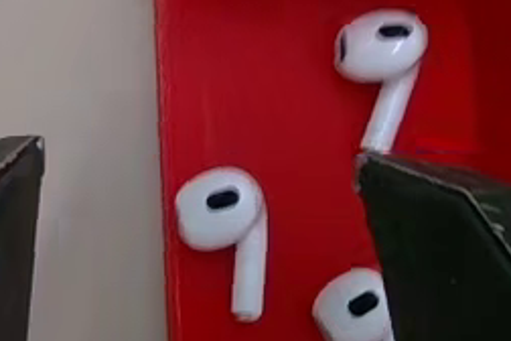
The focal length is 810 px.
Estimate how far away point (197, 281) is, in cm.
15.0
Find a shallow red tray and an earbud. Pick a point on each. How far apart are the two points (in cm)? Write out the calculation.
Shallow red tray: at (230, 5), depth ~ 15.5 cm
Earbud: at (384, 41), depth ~ 15.3 cm
Gap in the image plane ~ 3.0 cm
Depth gap = 15.5 - 15.3 = 0.2 cm
Distance = sqrt(gap in the image plane**2 + depth gap**2) = sqrt(3.0**2 + 0.2**2) = 3.0 cm
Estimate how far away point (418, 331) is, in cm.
8.8
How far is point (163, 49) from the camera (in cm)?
15.3
